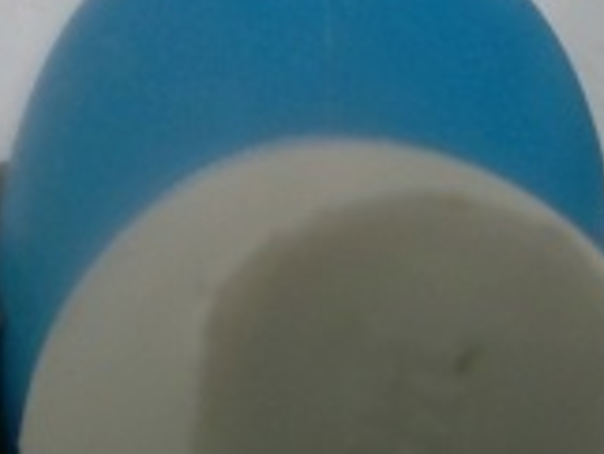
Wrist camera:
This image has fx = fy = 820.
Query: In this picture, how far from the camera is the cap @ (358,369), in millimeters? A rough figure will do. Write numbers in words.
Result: Sixty millimetres
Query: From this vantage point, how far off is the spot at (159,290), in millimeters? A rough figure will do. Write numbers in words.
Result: Fifty-nine millimetres
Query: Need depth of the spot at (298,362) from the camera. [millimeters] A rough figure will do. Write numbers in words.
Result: Fifty-nine millimetres
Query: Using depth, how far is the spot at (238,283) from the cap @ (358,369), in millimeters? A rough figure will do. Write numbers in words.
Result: Eleven millimetres
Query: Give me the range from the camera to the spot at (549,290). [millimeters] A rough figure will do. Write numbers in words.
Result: Sixty-two millimetres
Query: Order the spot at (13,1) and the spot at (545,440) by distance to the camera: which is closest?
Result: The spot at (545,440)
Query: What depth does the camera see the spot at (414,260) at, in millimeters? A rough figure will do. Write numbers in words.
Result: Sixty millimetres
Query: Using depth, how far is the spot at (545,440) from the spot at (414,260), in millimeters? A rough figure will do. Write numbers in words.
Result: Sixteen millimetres
